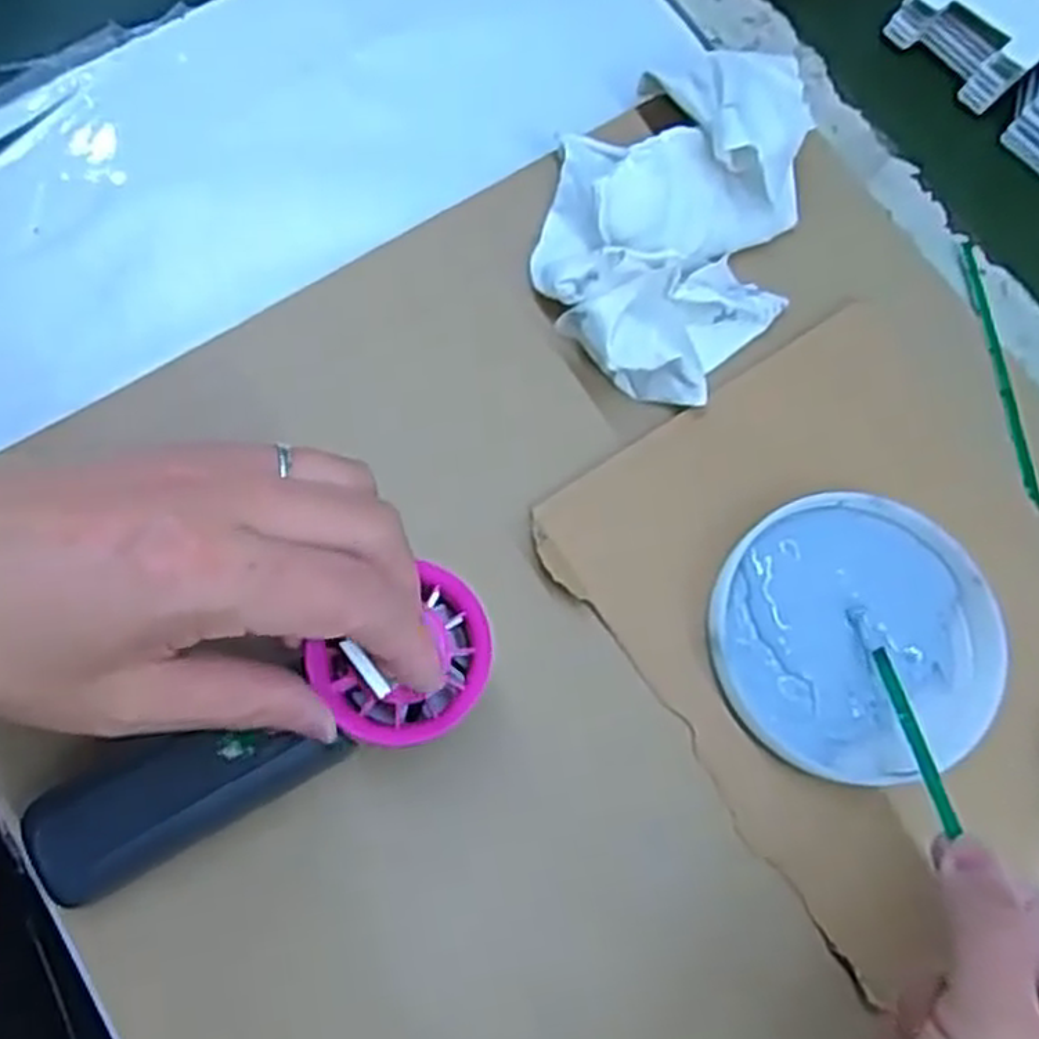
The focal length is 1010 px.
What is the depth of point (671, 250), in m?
0.376
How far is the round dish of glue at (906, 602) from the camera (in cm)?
36.3
